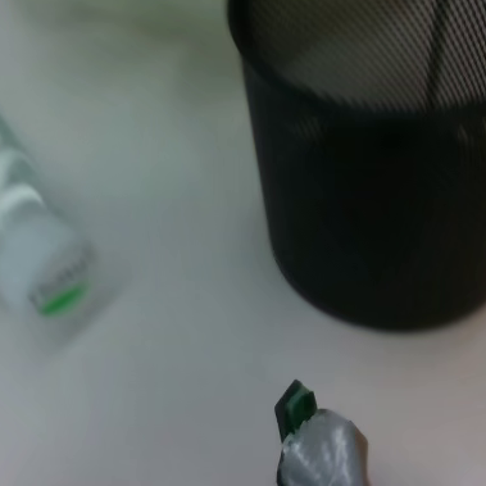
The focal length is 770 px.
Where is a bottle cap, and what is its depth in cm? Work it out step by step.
Position in the image: (40, 262)
Edges: (6, 232), (77, 303)
Apparent size = √((77 - 6)² + (303 - 232)²) = 100 px
Actual size ≈ 3.3 cm
Distance from the camera = focal length · actual size / apparent size = 770 · 3.3 / 100 = 25.4 cm
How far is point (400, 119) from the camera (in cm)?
16.5
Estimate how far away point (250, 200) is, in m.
0.29
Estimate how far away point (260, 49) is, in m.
0.21
